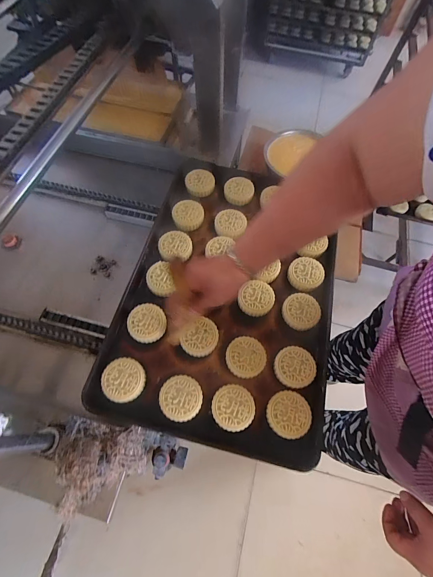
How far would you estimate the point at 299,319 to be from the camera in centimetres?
53.7

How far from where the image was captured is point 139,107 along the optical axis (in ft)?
2.370

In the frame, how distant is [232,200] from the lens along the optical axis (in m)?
0.675

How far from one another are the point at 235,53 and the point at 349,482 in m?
1.463

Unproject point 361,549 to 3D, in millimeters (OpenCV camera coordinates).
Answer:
(483, 871, 931)

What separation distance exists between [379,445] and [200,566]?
0.792 meters

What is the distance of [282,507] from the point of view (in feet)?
3.221

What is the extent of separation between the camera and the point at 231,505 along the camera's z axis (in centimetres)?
99.2

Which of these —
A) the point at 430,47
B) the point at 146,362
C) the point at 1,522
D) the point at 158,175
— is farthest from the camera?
the point at 1,522

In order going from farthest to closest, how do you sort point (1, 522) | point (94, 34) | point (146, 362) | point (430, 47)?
point (1, 522), point (94, 34), point (146, 362), point (430, 47)

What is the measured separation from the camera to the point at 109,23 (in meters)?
0.601

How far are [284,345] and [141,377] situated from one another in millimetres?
273

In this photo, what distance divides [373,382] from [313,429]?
0.161m

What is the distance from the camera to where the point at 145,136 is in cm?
71.5

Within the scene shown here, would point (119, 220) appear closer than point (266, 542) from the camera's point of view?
Yes

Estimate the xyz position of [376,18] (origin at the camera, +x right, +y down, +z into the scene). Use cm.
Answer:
(114.1, -192.2, 198.6)

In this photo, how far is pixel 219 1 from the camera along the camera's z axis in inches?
26.48

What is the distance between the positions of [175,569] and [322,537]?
1.632 feet

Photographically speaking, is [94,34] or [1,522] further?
[1,522]

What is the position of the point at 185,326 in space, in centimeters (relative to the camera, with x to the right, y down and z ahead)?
(-5.8, 7.1, 52.4)

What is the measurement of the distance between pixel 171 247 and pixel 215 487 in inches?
35.95

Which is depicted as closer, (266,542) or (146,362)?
(146,362)

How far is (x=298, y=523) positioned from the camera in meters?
0.956
